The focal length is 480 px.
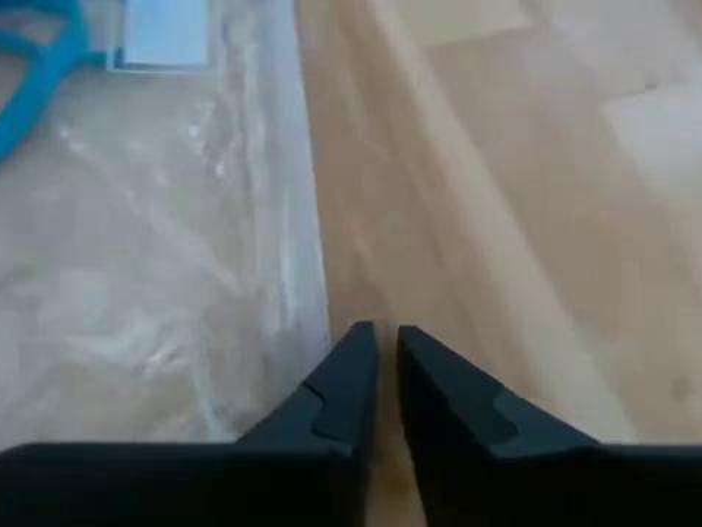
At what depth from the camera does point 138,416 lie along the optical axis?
9.3 centimetres

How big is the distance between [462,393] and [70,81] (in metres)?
0.12

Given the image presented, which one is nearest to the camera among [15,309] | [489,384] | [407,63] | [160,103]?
[489,384]

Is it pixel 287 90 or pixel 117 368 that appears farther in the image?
pixel 287 90

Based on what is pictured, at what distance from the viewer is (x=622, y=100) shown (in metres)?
0.15

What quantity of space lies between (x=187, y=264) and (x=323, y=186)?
3.8 centimetres

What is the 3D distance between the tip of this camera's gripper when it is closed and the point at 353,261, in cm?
2.3

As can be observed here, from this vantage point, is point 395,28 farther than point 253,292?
Yes

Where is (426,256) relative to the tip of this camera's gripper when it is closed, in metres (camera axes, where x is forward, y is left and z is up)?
(0.012, -0.011, 0.022)

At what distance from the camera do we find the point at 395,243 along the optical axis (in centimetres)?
12.0

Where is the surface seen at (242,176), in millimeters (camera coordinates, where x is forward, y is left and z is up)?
(116, 27, 21)

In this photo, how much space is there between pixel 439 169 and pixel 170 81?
0.08 metres

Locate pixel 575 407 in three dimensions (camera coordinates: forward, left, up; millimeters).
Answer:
(114, -54, -35)

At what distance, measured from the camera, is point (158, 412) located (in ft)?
0.31

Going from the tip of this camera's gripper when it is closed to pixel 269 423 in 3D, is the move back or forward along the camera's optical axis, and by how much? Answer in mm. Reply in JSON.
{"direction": "back", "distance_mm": 47}

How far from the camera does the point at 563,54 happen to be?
0.511ft

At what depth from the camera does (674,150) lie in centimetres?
14.8

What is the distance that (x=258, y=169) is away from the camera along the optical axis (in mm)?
118

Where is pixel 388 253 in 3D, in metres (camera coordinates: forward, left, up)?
(0.118, -0.009, 0.002)

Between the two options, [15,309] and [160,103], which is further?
[160,103]

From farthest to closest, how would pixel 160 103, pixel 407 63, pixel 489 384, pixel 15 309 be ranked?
pixel 407 63 → pixel 160 103 → pixel 15 309 → pixel 489 384

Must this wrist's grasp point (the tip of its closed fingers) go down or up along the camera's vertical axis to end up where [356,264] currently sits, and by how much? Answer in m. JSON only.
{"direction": "up", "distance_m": 0.020}

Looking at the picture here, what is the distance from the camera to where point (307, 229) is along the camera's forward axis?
0.11 m

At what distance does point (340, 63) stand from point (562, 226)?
0.255ft

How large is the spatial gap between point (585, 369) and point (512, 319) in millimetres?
22

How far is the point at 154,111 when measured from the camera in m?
0.12

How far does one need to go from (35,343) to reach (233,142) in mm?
63
